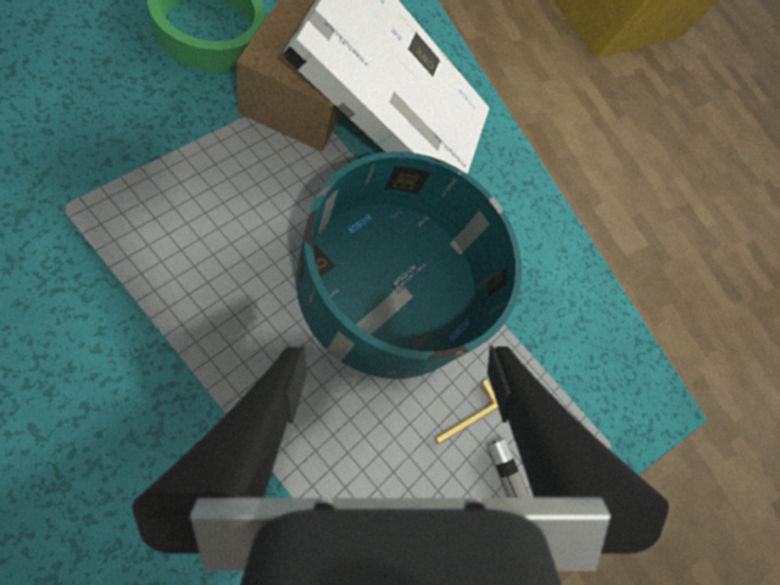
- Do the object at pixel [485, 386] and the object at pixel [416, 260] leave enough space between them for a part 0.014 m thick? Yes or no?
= yes
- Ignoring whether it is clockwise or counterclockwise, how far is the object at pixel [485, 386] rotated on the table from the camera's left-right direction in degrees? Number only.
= 29
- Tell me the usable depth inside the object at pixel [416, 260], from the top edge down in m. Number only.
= 0.066
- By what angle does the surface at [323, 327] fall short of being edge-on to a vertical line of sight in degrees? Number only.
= 0
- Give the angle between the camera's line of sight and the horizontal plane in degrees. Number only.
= 64
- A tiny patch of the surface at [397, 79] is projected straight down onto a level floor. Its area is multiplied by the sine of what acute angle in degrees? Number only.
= 64
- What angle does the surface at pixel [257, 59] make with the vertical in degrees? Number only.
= 90
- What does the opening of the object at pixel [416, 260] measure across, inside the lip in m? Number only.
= 0.143
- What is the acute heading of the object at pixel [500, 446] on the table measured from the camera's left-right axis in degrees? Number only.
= 68
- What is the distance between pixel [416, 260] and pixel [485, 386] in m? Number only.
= 0.115
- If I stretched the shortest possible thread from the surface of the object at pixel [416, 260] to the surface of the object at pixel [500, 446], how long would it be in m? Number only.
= 0.065
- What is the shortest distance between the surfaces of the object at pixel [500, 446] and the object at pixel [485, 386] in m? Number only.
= 0.017
